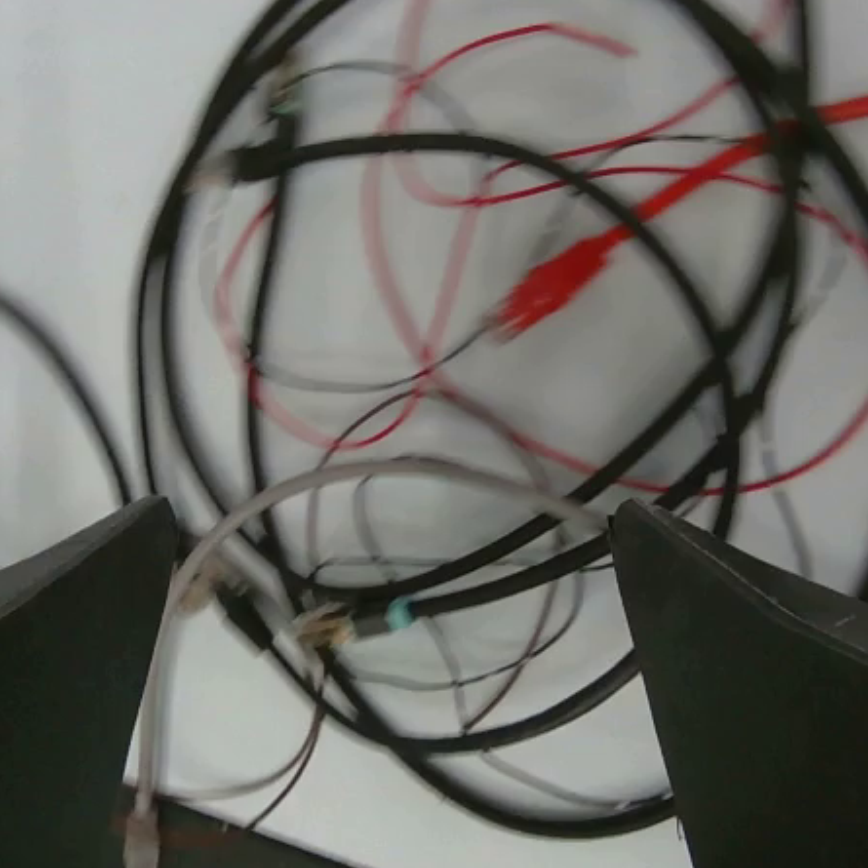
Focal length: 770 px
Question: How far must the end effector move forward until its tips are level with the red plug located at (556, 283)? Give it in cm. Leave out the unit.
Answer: 10.0

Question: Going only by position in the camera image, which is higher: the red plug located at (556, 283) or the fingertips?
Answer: the red plug located at (556, 283)

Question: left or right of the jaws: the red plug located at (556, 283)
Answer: right

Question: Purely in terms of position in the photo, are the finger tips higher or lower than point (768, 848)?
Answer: higher

